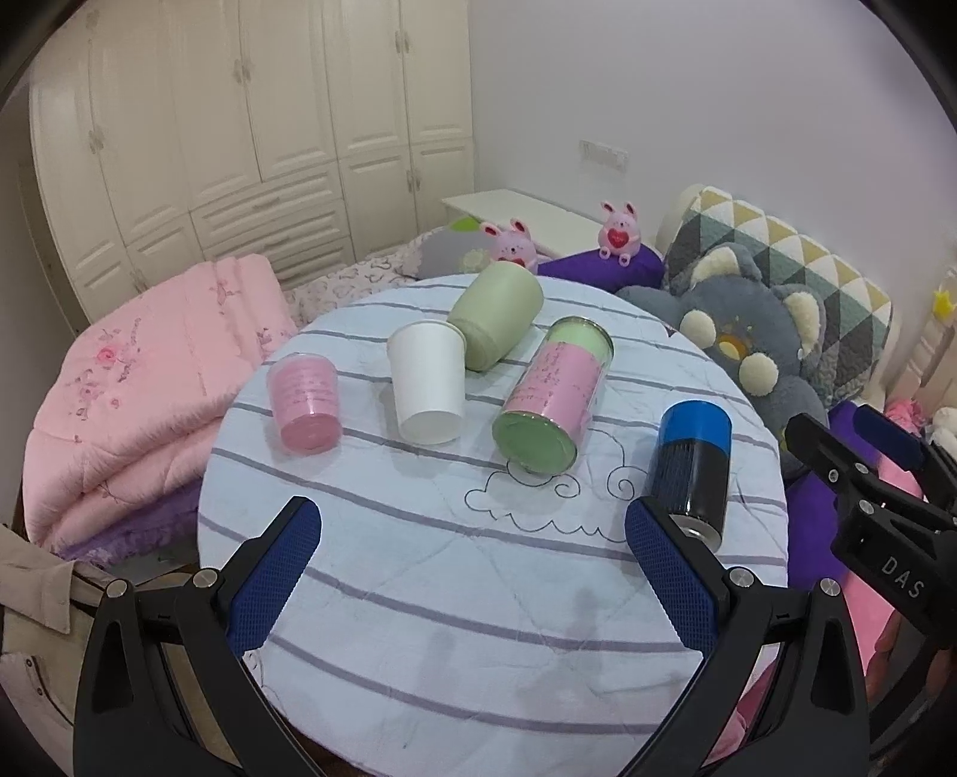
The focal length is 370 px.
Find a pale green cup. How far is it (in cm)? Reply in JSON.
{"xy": [503, 300], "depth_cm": 34.8}
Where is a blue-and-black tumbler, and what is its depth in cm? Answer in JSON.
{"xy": [689, 470], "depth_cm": 20.7}
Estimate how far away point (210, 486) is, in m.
0.272
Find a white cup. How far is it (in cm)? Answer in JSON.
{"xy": [426, 352], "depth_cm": 29.5}
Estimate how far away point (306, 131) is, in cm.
130.6
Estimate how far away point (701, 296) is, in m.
0.729
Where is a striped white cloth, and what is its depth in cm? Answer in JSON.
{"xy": [473, 618], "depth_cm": 20.1}
